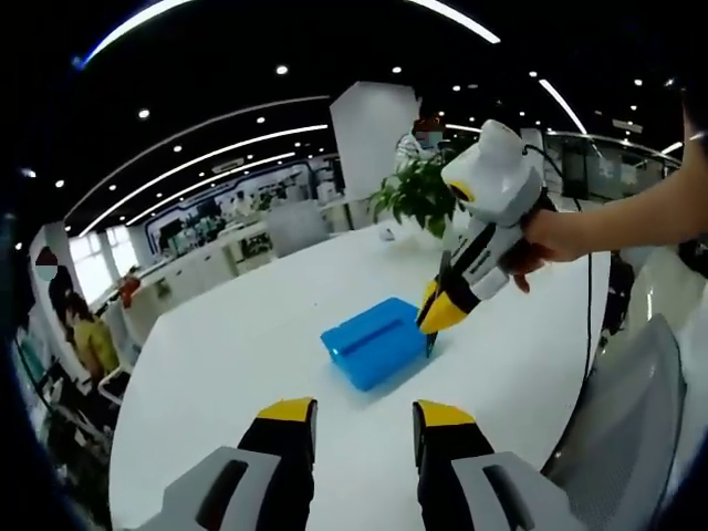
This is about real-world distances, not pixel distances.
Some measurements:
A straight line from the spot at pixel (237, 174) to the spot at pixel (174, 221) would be 1.73 meters long.
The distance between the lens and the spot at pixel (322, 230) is 1.78 meters.
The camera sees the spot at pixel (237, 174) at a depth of 4.04 meters.
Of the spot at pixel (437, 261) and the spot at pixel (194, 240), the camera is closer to the spot at pixel (437, 261).
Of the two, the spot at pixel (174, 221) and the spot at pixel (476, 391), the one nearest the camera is the spot at pixel (476, 391).
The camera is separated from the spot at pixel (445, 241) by 0.75 meters.
